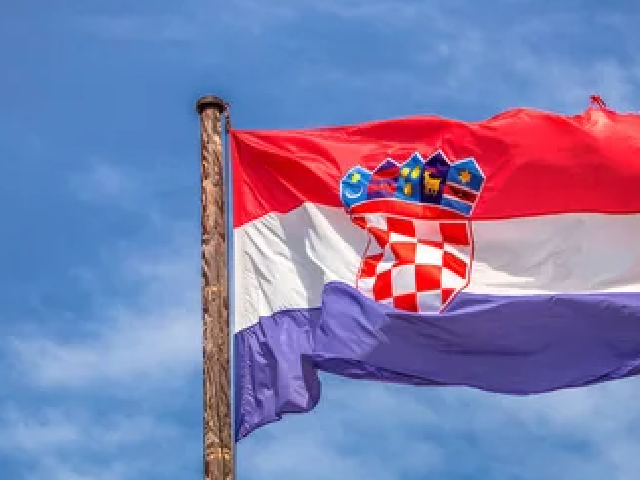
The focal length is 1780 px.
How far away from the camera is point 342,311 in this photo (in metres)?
18.6

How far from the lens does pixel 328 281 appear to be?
18.9 m

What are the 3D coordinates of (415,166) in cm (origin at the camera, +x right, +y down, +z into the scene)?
(108, -82, 1999)

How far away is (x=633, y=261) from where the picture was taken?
20124 millimetres

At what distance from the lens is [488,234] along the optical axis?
791 inches

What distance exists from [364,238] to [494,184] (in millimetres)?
1822

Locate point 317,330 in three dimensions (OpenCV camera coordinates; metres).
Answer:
(-0.03, 0.94, 18.50)

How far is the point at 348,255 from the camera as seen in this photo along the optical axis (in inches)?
757

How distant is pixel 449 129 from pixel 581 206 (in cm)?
177

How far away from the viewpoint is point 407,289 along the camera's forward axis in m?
19.1

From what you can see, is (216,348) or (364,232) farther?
(364,232)

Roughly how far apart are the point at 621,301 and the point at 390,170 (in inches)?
116

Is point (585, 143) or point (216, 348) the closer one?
point (216, 348)

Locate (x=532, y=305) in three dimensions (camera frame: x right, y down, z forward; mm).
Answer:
(2339, 719, 19531)

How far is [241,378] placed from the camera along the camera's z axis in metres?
18.1

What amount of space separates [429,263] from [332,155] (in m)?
1.64

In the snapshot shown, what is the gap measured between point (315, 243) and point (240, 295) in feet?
3.61

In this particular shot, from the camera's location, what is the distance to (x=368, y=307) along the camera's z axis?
1876cm

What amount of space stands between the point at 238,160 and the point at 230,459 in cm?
461

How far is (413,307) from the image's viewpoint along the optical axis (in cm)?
1902
